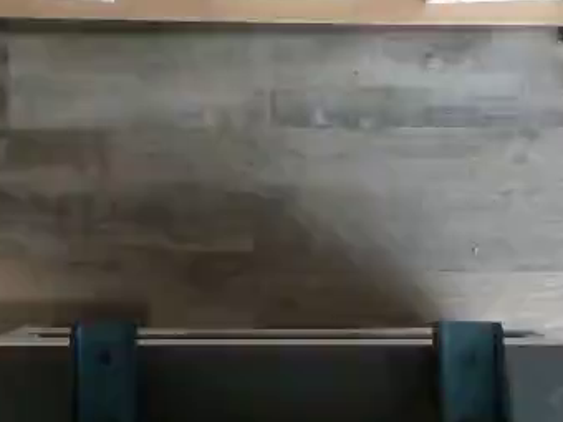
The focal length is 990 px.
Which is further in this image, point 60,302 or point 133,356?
point 60,302

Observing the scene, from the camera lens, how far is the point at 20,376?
659mm

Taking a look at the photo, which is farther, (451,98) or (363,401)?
(451,98)

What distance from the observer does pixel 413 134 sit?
1.000 metres

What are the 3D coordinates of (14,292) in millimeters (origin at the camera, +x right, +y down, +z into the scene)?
(-268, 82, 989)

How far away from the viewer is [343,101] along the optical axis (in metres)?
0.997

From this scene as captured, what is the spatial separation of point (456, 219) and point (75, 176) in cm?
38.2

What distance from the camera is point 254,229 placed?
0.995m

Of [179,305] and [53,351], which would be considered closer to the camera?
[53,351]

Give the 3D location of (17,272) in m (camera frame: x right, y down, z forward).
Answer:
(-0.265, 0.062, 0.989)

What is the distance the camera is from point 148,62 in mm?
991

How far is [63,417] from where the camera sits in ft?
2.161

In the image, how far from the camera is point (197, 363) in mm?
666

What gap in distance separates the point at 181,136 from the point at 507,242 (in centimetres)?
33.9

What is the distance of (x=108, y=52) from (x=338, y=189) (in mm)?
269

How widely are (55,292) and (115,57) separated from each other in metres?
0.244

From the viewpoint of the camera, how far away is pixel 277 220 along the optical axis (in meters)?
0.996

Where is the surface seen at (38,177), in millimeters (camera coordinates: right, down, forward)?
(-244, -33, 989)

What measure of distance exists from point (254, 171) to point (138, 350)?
0.364 meters

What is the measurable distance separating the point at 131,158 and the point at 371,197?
24.3cm

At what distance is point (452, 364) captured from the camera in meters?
0.642
